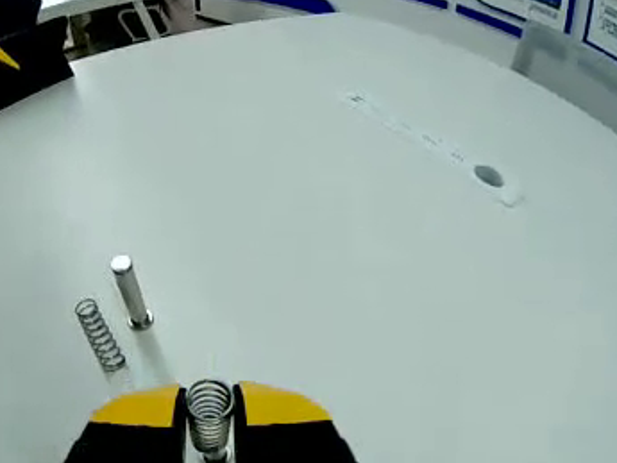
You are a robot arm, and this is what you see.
**Need depth of the surface at (405, 274) from the camera. (in centimeters) Return JSON.**
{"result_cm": 28}

**When you look at this photo, can you tell me which of the two, the surface at (328, 277) or the surface at (308, 378), is positioned farther away from the camera that took it? Return JSON.**
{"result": "surface at (328, 277)"}

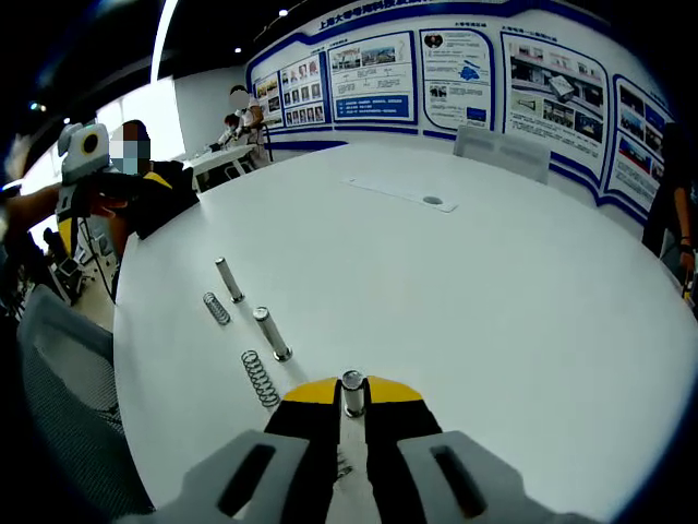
**Need depth of the surface at (359, 441) from the camera. (in centimeters) Return JSON.**
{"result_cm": 13}

**When you look at this photo, can you tell me which of the two, the surface at (189, 323) or the surface at (235, 356), is positioned farther away from the camera that took it? Return JSON.**
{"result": "surface at (189, 323)"}

